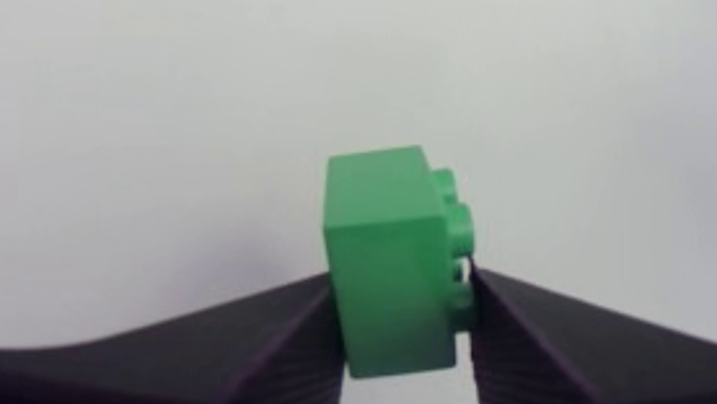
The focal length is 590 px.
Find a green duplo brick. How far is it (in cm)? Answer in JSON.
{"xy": [392, 255], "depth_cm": 9.5}
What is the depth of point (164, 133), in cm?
17.6
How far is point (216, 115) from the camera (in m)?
0.175
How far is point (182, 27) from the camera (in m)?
0.173
